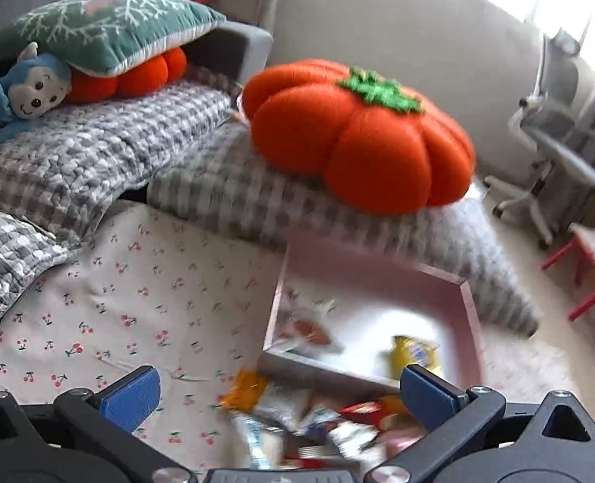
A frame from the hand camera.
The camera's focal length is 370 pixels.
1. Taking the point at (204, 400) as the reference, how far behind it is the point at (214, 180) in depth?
16.3 cm
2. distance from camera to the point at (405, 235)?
49.8 cm
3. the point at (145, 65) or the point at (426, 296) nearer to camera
the point at (426, 296)
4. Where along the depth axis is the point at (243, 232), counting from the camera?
47.8 cm
